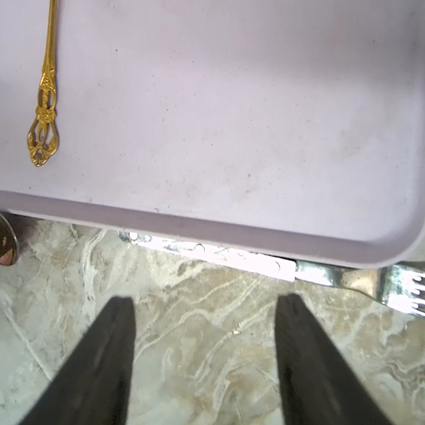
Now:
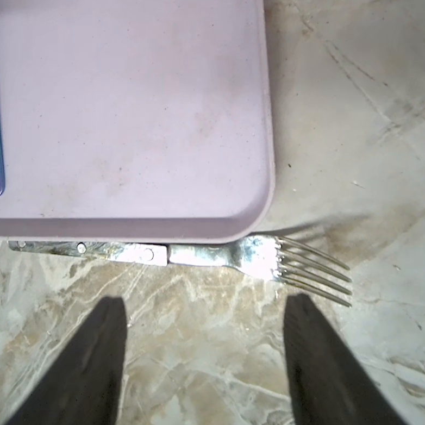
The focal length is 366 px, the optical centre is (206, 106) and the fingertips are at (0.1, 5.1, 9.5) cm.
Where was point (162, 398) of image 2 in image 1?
[264, 409]
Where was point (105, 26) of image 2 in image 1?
[251, 26]
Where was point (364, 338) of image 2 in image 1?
out of view
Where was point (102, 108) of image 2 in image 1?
[236, 111]
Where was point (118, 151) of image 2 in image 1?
[249, 158]
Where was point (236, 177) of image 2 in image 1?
[379, 202]
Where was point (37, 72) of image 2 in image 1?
[168, 64]
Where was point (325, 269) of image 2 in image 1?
out of view
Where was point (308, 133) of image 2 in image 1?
out of view
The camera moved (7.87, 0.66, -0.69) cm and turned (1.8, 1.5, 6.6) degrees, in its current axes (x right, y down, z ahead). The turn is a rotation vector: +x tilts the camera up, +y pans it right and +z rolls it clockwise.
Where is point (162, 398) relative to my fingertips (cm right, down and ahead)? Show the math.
Same point in image 1: (264, 409)
Lens distortion: small
Corrected for the turn = (264, 409) rotated by (-1.8, -1.5, -6.6) degrees = (291, 419)
Disparity in x = 291 - 162 = 129 px
Pixels from centre = 291 - 206 = 85 px
Depth = (focal length * move right - pixels from centre * move ahead) / disparity = (366 * 7.87 - 85 * (-0.69)) / 129 = (2880.42 - (-58.65)) / 129 = 2939.07 / 129 = 22.8 cm
Right of the camera ~ -2.7 cm
Down from the camera ~ 17.0 cm
Offset = (right, down, depth) - fingertips = (-2.7, 17.0, 22.8) - (0.1, 5.1, 9.5) = (-2.8, 11.9, 13.3) cm
Would closing now pinch that exact spot? no
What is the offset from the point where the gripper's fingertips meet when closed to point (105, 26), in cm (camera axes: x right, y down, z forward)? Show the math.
Same point in image 1: (251, 26)
Lens distortion: small
Corrected for the turn = (251, 26) rotated by (-1.8, -1.5, -6.6) degrees = (232, 34)
Disparity in x = 232 - 105 = 127 px
Pixels from centre = 232 - 206 = 26 px
Depth = (focal length * move right - pixels from centre * move ahead) / disparity = (366 * 7.87 - 26 * (-0.69)) / 127 = (2880.42 - (-17.94)) / 127 = 2898.36 / 127 = 22.8 cm
Right of the camera ~ -6.3 cm
Down from the camera ~ -4.6 cm
Offset = (right, down, depth) - fingertips = (-6.3, -4.6, 22.8) - (0.1, 5.1, 9.5) = (-6.4, -9.7, 13.3) cm
Would closing now pinch that exact spot? no
